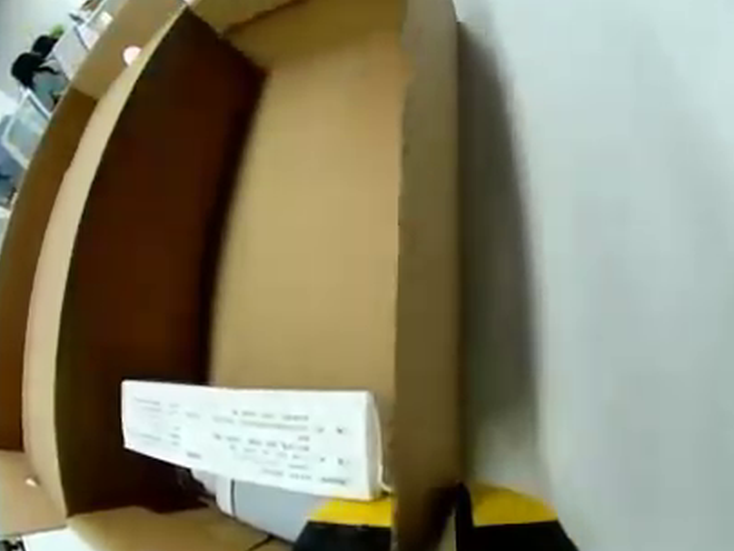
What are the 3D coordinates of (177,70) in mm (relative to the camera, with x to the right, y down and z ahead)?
(-123, -131, 196)

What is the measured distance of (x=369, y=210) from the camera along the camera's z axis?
18.1cm

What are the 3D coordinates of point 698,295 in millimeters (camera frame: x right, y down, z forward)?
(136, 4, 115)

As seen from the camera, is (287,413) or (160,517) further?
(160,517)

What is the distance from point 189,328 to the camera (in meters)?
0.21

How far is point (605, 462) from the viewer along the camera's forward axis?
0.11 m

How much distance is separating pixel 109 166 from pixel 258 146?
95 millimetres

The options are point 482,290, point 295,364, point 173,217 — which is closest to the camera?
point 482,290

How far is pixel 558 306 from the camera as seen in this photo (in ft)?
0.46

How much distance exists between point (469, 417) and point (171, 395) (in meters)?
0.12

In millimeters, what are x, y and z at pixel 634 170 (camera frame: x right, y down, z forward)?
(120, -53, 140)

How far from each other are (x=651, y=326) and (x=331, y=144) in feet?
0.59

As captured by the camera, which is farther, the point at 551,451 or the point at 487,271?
the point at 487,271

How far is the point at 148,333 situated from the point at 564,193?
0.737 feet

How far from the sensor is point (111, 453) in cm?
15.3

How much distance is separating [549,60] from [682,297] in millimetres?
144

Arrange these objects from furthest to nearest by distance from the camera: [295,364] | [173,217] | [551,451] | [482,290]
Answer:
[173,217] > [295,364] > [482,290] > [551,451]

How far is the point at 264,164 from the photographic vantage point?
0.728 ft

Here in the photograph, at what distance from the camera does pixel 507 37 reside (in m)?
0.19

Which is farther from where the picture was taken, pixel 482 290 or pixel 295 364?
pixel 295 364

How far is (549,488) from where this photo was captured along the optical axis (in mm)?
120

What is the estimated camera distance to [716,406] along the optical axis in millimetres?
99

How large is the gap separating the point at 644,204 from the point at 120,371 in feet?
0.88
